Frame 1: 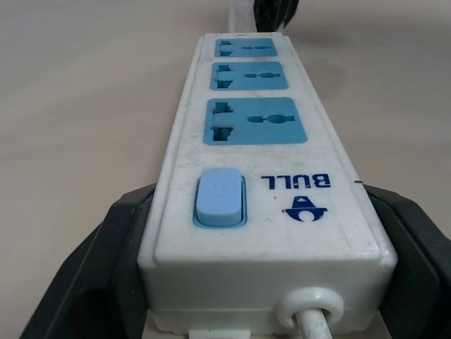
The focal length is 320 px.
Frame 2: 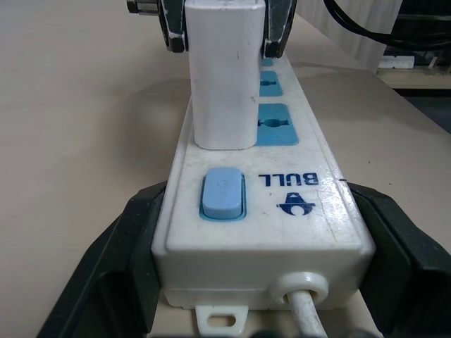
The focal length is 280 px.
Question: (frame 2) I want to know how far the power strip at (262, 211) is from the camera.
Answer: It's about 7.7 cm away.

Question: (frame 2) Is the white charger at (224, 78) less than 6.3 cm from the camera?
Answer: no

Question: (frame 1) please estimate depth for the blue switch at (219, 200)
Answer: Around 7.5 cm.

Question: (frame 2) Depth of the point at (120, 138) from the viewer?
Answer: 15.6 cm or so.

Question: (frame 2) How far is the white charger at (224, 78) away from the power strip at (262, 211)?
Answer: Approximately 4.0 cm.

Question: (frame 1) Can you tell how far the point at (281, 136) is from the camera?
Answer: Approximately 10.3 cm.

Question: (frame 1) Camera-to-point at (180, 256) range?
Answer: 6.6 cm or so.

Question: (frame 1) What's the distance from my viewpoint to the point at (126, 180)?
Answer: It's about 13.7 cm away.

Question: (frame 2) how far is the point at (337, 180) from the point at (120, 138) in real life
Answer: I'd say 11.9 cm.

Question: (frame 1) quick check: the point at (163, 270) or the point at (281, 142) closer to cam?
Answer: I'd say the point at (163, 270).

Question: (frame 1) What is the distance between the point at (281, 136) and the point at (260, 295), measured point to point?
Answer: Just about 5.0 cm.

